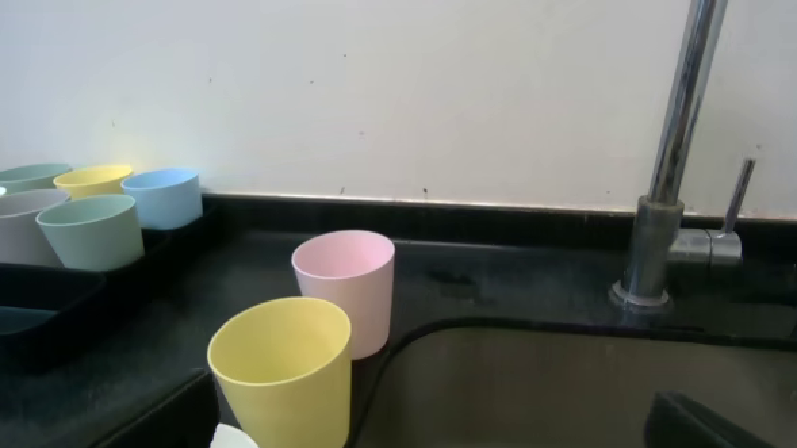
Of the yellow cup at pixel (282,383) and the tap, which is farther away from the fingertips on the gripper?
tap
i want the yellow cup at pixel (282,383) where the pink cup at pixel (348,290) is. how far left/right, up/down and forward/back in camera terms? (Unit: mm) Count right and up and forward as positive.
15, 37, 93
